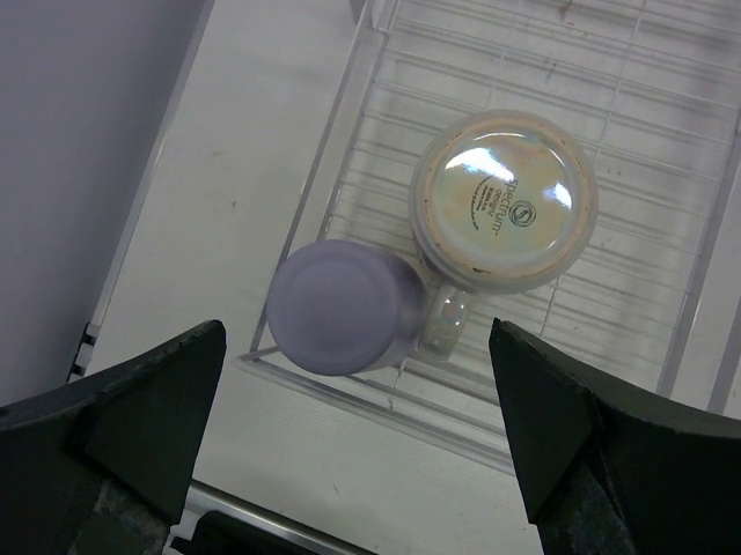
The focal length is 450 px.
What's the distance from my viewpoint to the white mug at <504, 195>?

20.9cm

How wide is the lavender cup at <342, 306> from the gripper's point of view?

8.0cm

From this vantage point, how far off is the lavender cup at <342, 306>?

19.9cm

